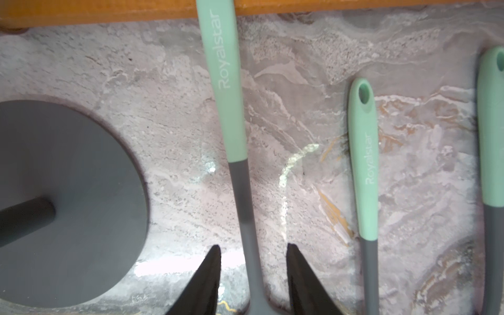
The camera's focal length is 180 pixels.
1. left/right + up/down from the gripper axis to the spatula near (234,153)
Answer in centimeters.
left: 1.2, then up: 4.0
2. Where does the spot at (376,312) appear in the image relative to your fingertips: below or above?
below
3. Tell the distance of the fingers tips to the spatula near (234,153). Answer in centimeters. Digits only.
5.4
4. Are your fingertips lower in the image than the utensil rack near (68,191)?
yes
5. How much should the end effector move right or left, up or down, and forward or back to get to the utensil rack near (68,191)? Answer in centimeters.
left: 13.0, then up: 1.1, then forward: 3.6
